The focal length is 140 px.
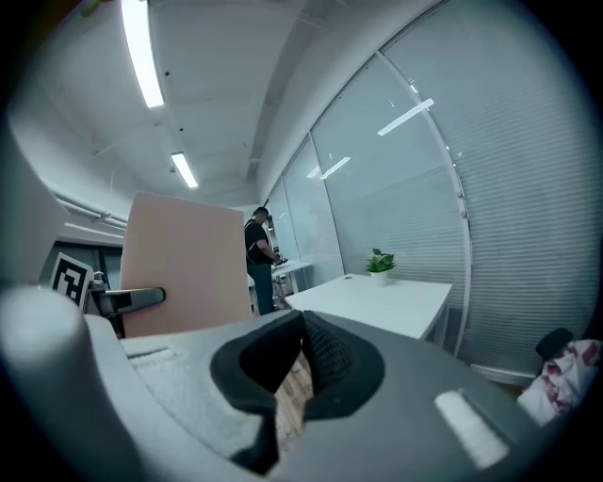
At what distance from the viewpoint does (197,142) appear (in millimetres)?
2079

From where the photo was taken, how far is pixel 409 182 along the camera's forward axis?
2.406 feet

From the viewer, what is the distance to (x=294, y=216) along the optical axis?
7.641 feet

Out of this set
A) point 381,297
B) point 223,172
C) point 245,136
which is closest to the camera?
point 381,297

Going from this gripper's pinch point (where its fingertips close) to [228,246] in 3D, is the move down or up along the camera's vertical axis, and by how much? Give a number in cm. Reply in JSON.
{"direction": "up", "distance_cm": 4.1}

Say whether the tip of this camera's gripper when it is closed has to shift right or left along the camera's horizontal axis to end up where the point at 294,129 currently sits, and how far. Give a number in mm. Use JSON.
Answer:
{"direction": "left", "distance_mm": 115}

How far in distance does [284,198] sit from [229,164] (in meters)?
2.089

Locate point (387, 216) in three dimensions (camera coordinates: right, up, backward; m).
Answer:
(0.608, 0.180, -0.926)

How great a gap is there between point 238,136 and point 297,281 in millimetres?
3176

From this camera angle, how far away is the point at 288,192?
2.348m

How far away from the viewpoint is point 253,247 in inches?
72.68

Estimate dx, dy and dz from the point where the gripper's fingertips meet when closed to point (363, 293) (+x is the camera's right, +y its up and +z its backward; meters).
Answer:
(0.349, -0.244, -0.641)

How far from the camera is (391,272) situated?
0.967 meters

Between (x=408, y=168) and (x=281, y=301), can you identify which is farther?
(x=281, y=301)

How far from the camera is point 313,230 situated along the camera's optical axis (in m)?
1.869

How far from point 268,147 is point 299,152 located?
150.4 cm

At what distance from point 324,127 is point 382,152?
2.599 feet

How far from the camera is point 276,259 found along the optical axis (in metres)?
1.963

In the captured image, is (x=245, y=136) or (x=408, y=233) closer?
(x=408, y=233)

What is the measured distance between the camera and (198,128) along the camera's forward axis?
1775 mm

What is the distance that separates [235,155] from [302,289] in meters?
3.413

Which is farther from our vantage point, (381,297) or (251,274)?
(251,274)

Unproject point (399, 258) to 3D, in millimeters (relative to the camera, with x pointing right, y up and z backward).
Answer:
(687, -124, -902)

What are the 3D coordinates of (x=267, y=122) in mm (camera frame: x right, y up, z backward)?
(-719, 2379, -2330)

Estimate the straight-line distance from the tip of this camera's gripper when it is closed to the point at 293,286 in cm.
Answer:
203.3

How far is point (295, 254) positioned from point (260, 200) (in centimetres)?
251.2

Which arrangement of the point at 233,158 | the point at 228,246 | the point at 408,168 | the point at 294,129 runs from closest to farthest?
the point at 228,246, the point at 408,168, the point at 294,129, the point at 233,158
